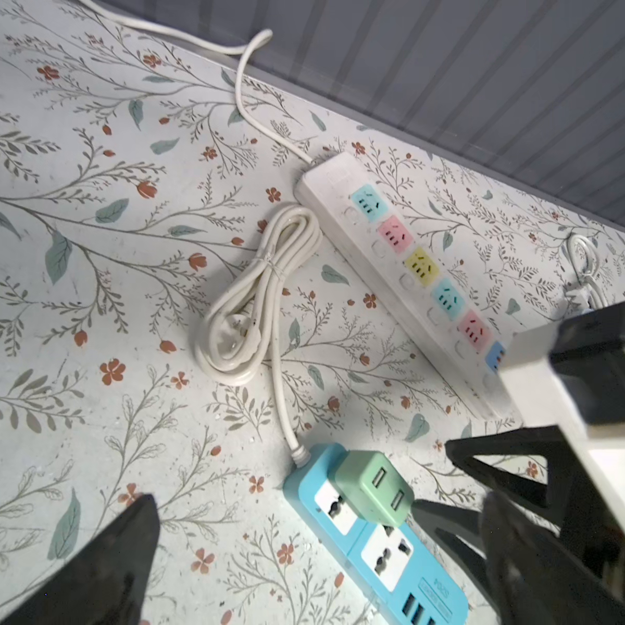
(1) From the tips of the fingers, how far is it to the green USB charger near (376, 491), in meters? Digits only.
Solution: 0.142
(2) Is the fingertip distance to the long white power strip near (428, 304) shorter than 0.4 m? Return a boolean.
Solution: true
